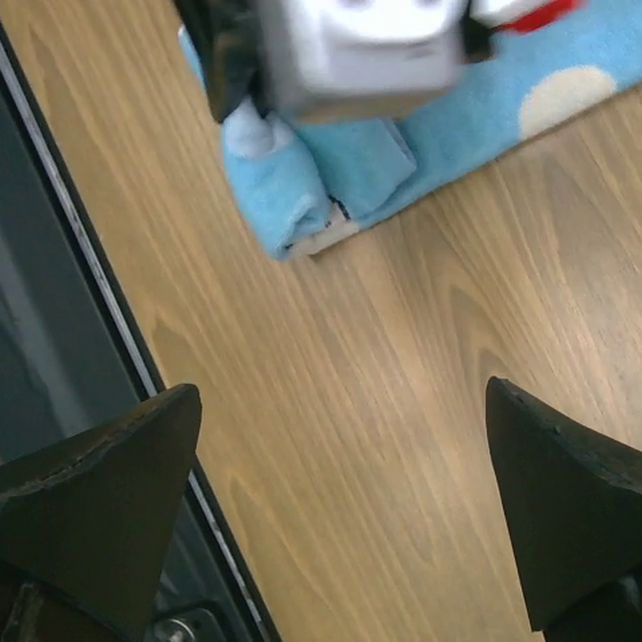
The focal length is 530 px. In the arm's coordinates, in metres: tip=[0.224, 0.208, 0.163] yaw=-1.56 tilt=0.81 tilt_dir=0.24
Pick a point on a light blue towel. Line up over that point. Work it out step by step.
Light blue towel: at (376, 166)
Where the gripper would land: (412, 338)
Gap right in the picture ~ -0.014 m
Gap up in the picture ~ 0.086 m
Picture right, in the arm's axes = (cos(yaw), sin(yaw)) = (cos(-1.56), sin(-1.56)) = (0.011, -1.000)
Picture up, in the arm's axes = (-sin(yaw), cos(yaw)) = (1.000, 0.011)
Move = gap right * picture right + gap up * picture up = -0.014 * (0.011, -1.000) + 0.086 * (1.000, 0.011) = (0.086, 0.015) m
Goal = tip + move = (0.224, 0.208) + (0.086, 0.015) = (0.310, 0.223) m
Distance to move = sqrt(0.086**2 + 0.015**2) = 0.087 m
Lined up before moving (within 0.02 m)? 0.087 >= 0.02, so no
